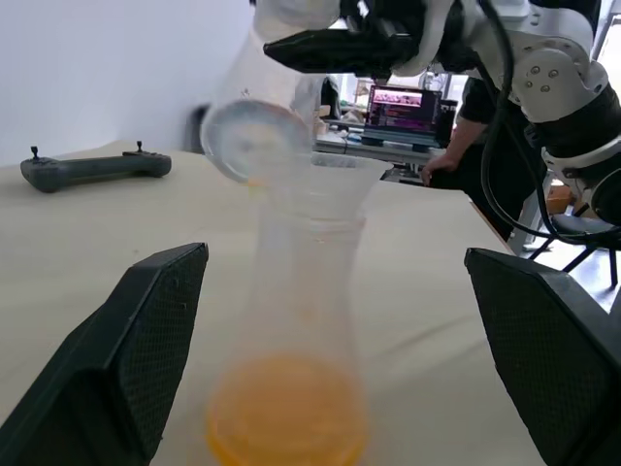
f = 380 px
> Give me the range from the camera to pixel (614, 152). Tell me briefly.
Pixel (614, 152) has a depth from the camera of 0.282 m.
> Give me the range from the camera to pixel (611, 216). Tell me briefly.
Pixel (611, 216) has a depth from the camera of 0.307 m.
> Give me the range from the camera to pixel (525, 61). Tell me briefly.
Pixel (525, 61) has a depth from the camera of 0.256 m.
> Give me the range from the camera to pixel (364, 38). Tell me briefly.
Pixel (364, 38) has a depth from the camera of 0.229 m.
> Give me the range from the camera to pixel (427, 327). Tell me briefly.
Pixel (427, 327) has a depth from the camera of 0.313 m.
